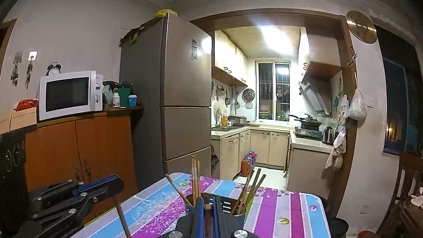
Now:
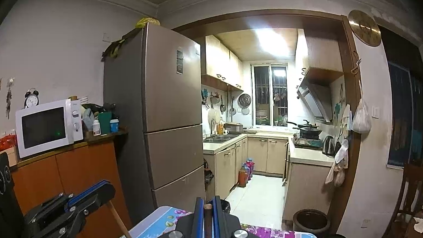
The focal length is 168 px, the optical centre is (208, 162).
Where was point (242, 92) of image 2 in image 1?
[246, 86]
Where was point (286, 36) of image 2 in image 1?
[290, 35]
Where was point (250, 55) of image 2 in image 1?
[255, 52]
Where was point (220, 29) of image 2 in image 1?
[228, 25]
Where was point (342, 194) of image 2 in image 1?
[341, 178]
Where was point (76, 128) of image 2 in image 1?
[96, 99]
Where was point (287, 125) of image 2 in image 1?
[289, 120]
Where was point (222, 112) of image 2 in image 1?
[227, 105]
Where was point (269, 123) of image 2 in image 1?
[271, 118]
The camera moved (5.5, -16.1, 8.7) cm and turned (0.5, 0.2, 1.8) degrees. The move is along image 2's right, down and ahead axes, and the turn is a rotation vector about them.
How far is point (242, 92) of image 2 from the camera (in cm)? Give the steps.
In image 1: (246, 86)
Lens distortion: too large to triangulate
Depth ≈ 322.3 cm
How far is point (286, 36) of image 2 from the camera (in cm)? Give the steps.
In image 1: (290, 35)
Lens distortion: too large to triangulate
Depth ≈ 164.6 cm
